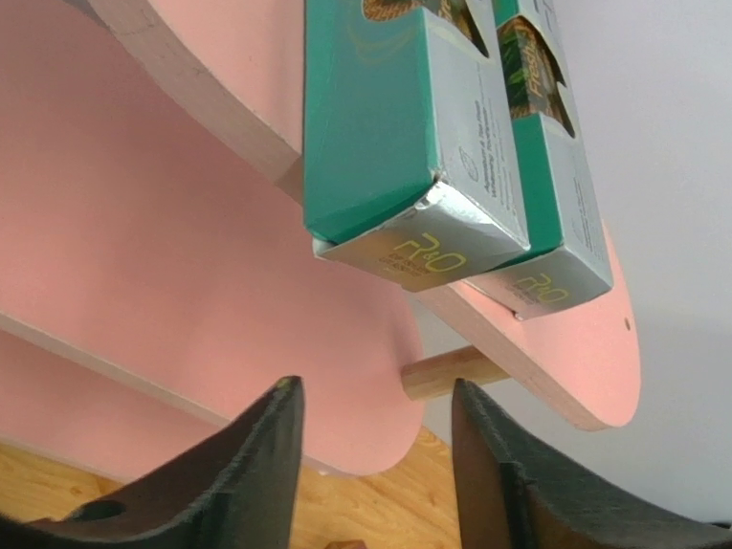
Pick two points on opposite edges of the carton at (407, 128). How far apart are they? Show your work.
Real size ≈ 6.0 cm
Opposite edges: (304, 128), (510, 128)
Size in pixels = 510 − 304 = 206 px
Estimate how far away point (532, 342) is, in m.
0.260
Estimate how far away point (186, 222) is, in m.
0.350
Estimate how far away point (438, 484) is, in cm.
81.6
